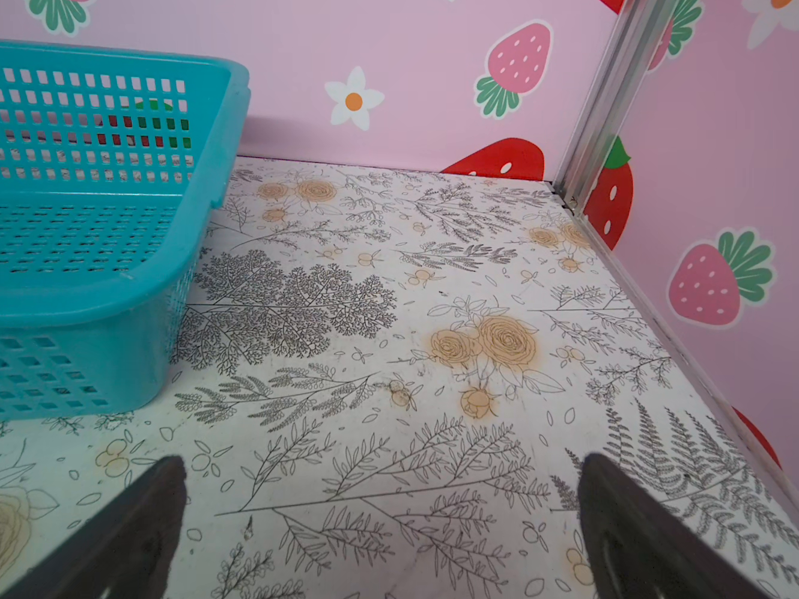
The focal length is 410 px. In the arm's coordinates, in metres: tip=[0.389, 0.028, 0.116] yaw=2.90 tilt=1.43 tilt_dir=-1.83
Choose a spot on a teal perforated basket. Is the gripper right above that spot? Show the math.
Teal perforated basket: at (22, 173)
Spot straight below the gripper: below the image
Offset right in the image ≈ -0.277 m
Offset up in the image ≈ 0.251 m
Image right, in the arm's axes = (cos(yaw), sin(yaw)) = (cos(2.90), sin(2.90)) = (-0.971, 0.239)
Image up, in the arm's axes = (-sin(yaw), cos(yaw)) = (-0.239, -0.971)
Move = offset right × image right + offset up × image up = -0.277 × (-0.971, 0.239) + 0.251 × (-0.239, -0.971) = (0.209, -0.310) m
Goal = tip + move = (0.389, 0.028) + (0.209, -0.310) = (0.598, -0.282) m
Distance to move = √(0.209² + (-0.310)²) = 0.374 m
Lined up (within 0.02 m)? 0.374 ≥ 0.02, so no
